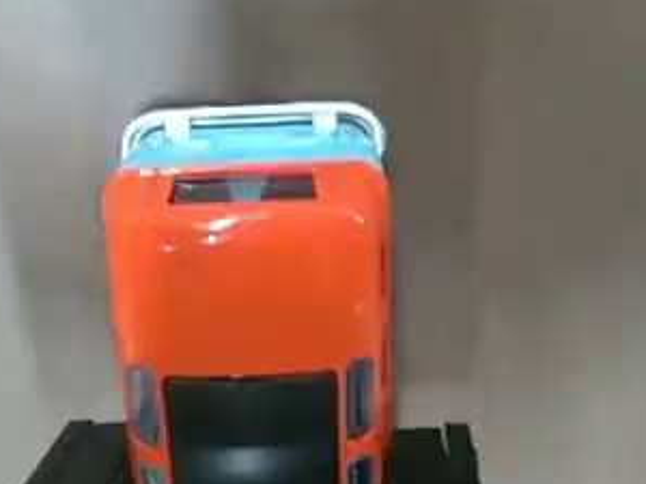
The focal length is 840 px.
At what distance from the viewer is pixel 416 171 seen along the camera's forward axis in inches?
6.79

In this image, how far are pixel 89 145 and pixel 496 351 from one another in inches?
3.90

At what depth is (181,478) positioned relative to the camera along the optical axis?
0.434ft

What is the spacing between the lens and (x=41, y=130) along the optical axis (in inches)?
6.50

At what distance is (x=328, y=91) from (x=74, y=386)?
0.086 metres

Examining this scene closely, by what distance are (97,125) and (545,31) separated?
0.091 meters

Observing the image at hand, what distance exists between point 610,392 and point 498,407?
0.026m

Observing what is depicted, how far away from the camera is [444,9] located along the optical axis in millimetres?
161

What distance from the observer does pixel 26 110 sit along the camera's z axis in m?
0.163

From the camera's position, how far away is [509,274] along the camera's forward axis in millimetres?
182

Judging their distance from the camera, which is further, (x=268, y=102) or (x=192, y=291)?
(x=268, y=102)

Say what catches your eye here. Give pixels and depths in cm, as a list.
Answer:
- orange-and-blue bus [250,315]: 12.6 cm

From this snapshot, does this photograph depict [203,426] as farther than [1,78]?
No

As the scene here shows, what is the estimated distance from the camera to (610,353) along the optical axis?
0.191 m

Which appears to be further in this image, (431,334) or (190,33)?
(431,334)

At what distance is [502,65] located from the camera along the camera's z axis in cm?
16.6

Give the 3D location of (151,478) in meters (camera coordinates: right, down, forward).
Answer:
(-0.027, 0.037, 0.134)

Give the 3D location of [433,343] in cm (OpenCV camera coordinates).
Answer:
(2.5, 2.2, 18.7)
